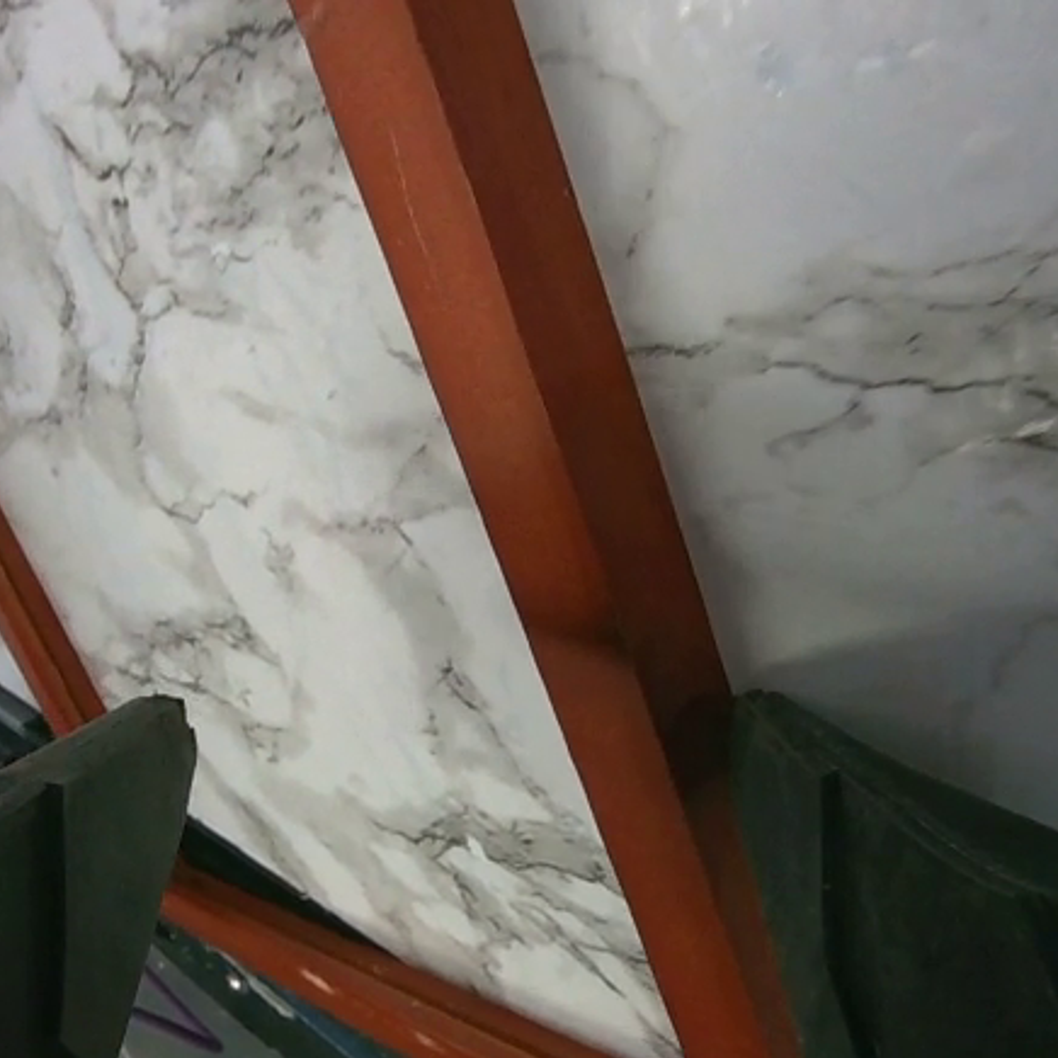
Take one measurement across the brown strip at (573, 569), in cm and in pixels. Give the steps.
Actual size: about 2.8 cm
Endpoints: (512, 592), (678, 530)
Size in the image = sqrt((678 - 512)^2 + (592 - 530)^2) = 177 px
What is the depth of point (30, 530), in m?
0.361
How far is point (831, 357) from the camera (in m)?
0.117
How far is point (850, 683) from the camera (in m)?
0.137
